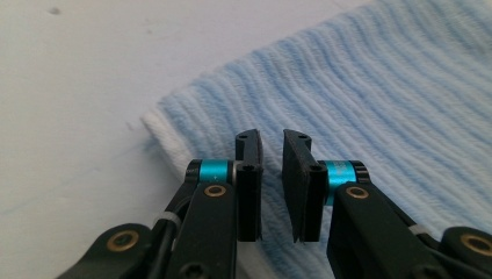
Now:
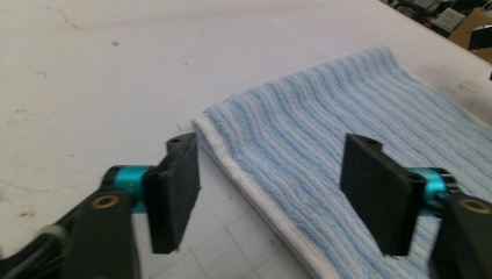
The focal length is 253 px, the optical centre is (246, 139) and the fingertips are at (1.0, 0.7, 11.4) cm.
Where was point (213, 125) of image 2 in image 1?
[170, 122]
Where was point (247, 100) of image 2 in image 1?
[224, 81]
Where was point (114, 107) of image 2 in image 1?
[42, 104]
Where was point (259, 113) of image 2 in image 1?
[242, 98]
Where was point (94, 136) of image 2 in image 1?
[8, 149]
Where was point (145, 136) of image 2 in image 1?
[81, 143]
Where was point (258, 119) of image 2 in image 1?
[240, 107]
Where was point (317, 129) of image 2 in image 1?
[327, 115]
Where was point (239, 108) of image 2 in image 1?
[210, 94]
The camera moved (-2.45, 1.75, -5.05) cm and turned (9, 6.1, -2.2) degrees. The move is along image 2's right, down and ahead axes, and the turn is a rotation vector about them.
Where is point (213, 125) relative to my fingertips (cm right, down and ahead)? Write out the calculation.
Same point in image 1: (170, 122)
Lens distortion: small
Corrected for the turn = (170, 122) rotated by (-9, -6.1, 2.2) degrees = (139, 158)
Parallax in x = 139 - 213 = -74 px
Pixels from centre = 139 - 246 = -107 px
Depth = (focal length * move right - pixels from centre * move ahead) / parallax = (253 * (-2.45) - (-107) * (-5.05)) / (-74) = (-619.85 - 540.35) / (-74) = -1160.2 / (-74) = 15.7 cm
Right of the camera = (x - centre x) * depth / focal length = (213 - 246) * 15.7 / 253 = -2.0 cm
Down from the camera = (y - centre y) * depth / focal length = (125 - 139) * 15.7 / 253 = -0.9 cm
Offset = (right, down, depth) - fingertips = (-2.0, -0.9, 15.7) - (1.0, 0.7, 11.4) = (-3.0, -1.6, 4.3) cm
Would the fingertips close on that exact spot? no
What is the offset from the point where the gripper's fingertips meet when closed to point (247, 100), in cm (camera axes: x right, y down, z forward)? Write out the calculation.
Same point in image 1: (224, 81)
Lens distortion: small
Corrected for the turn = (224, 81) rotated by (-9, -6.1, 2.2) degrees = (199, 120)
Parallax in x = 199 - 247 = -48 px
Pixels from centre = 199 - 246 = -47 px
Depth = (focal length * move right - pixels from centre * move ahead) / parallax = (253 * (-2.45) - (-47) * (-5.05)) / (-48) = (-619.85 - 237.35) / (-48) = -857.2 / (-48) = 17.9 cm
Right of the camera = (x - centre x) * depth / focal length = (247 - 246) * 17.9 / 253 = 0.1 cm
Down from the camera = (y - centre y) * depth / focal length = (100 - 139) * 17.9 / 253 = -2.8 cm
Offset = (right, down, depth) - fingertips = (0.1, -2.8, 17.9) - (1.0, 0.7, 11.4) = (-0.9, -3.5, 6.5) cm
Would the fingertips close on that exact spot? no
